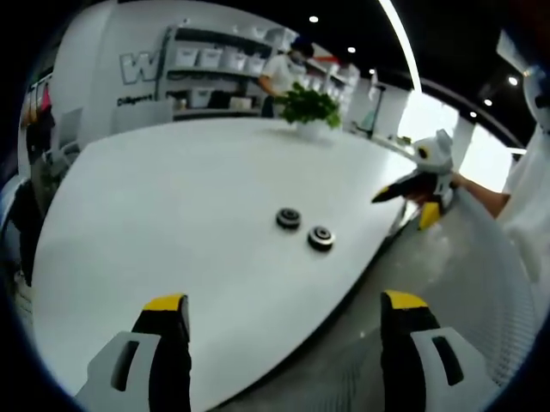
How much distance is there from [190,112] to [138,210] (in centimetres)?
206.2

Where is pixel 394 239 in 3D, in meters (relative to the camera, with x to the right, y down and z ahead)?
(0.240, 0.062, 0.328)

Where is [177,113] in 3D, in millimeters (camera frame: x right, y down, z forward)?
(-1193, -1120, 1650)

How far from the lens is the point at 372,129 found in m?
1.821

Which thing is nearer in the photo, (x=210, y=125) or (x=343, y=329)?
(x=343, y=329)

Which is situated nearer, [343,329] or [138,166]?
[343,329]

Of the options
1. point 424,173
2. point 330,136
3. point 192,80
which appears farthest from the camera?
point 192,80

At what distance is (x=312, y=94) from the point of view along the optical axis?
0.788 metres

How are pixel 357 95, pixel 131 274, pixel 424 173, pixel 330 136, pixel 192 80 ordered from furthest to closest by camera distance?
pixel 357 95, pixel 192 80, pixel 330 136, pixel 424 173, pixel 131 274

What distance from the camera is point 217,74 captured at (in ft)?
6.016

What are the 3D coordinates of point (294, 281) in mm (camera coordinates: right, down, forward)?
(17, 91, 220)

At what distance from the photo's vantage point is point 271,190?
398 mm

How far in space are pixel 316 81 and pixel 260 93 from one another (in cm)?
116.2

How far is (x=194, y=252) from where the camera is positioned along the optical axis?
22.3cm

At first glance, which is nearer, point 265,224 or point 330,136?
point 265,224

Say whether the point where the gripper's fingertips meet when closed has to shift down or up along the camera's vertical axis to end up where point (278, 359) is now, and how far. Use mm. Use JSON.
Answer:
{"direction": "down", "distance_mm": 88}

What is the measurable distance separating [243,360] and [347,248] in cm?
23.2

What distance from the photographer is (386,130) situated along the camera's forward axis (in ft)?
13.556

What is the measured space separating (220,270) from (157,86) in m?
2.667

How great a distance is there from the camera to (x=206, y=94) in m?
1.877

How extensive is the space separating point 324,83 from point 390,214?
11.757ft

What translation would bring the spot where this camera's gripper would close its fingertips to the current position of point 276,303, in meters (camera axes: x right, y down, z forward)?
(-0.009, 0.048, 0.075)

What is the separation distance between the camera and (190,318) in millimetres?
152

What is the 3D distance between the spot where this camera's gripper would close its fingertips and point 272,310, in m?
0.087

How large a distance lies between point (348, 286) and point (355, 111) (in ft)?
17.676

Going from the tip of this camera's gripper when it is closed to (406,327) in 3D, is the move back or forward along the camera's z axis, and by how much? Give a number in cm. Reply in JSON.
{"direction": "back", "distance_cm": 6.1}

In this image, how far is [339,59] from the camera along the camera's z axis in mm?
3020
